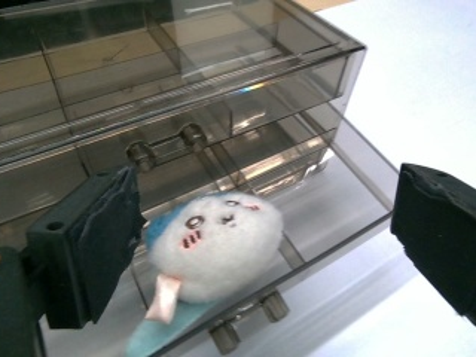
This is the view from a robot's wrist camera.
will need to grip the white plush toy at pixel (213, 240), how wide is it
approximately 5.9 centimeters

